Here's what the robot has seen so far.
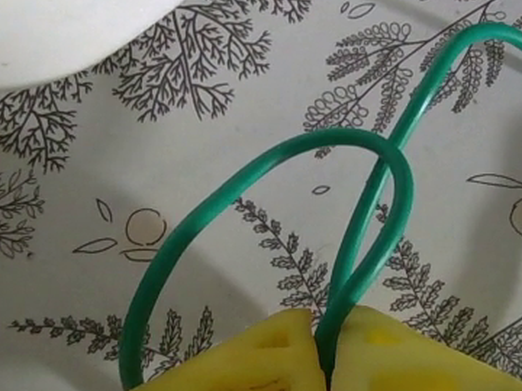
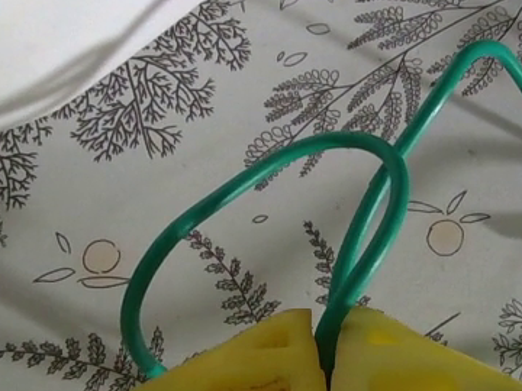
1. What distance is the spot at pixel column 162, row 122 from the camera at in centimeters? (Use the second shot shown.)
12.9
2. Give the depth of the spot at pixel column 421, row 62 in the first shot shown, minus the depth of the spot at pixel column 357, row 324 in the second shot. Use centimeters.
2.6
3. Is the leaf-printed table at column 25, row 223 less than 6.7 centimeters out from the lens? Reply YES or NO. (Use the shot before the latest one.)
NO
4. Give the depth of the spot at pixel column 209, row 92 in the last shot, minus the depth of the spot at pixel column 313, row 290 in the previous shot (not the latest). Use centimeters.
2.6
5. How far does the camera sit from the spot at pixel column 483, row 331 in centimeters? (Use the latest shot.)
11.7
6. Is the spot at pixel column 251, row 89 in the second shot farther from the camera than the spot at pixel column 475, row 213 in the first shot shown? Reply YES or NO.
YES
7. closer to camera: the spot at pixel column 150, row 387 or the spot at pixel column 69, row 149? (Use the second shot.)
spot at pixel column 150, row 387
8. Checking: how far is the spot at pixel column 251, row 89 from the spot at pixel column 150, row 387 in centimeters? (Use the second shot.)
7.6
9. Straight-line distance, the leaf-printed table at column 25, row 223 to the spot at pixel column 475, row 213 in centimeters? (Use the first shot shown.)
8.5
